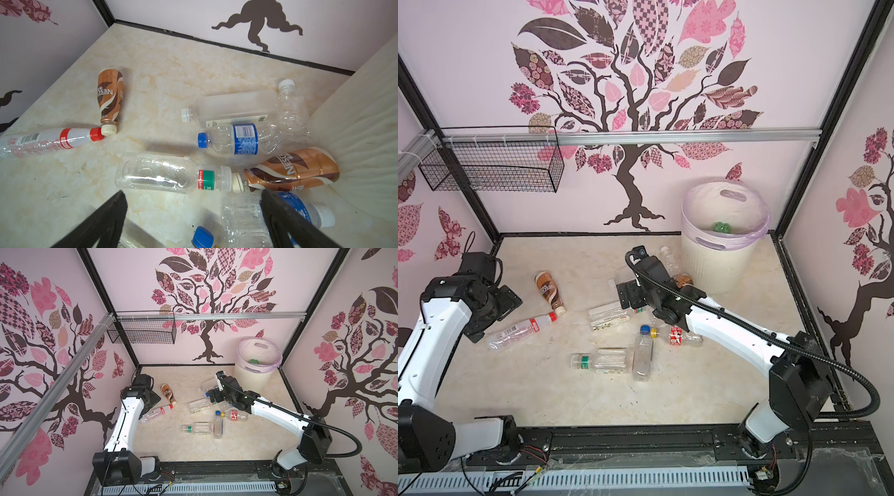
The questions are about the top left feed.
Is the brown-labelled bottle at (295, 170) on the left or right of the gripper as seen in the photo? right
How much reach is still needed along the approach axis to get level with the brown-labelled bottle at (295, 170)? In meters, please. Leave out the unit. 0.101
